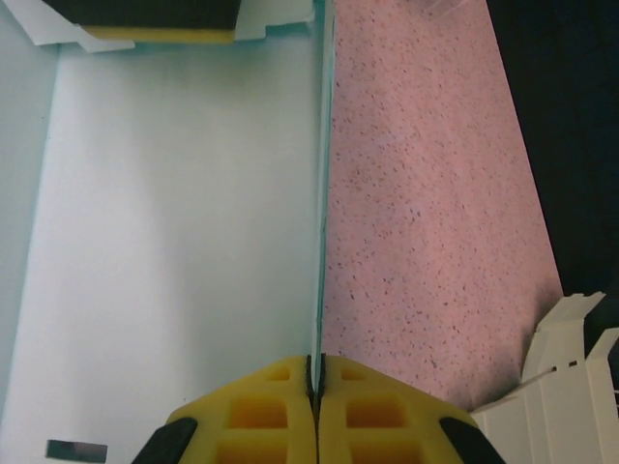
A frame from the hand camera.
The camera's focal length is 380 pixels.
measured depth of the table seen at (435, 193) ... 0.304 meters
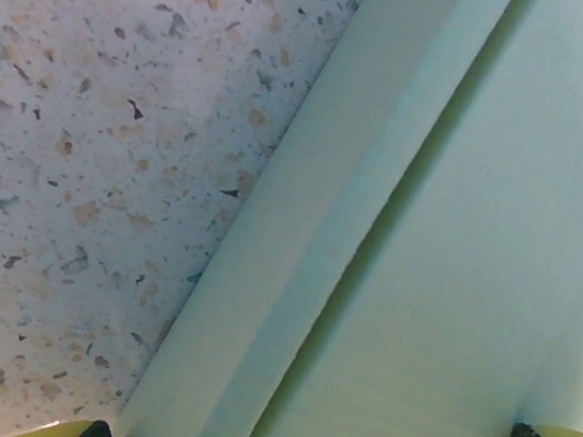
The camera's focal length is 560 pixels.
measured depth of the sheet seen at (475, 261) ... 0.078 meters
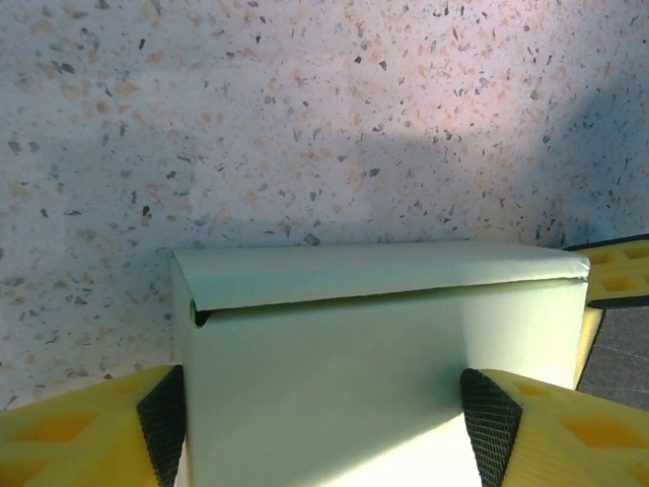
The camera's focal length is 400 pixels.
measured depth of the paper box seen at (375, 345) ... 0.085 meters
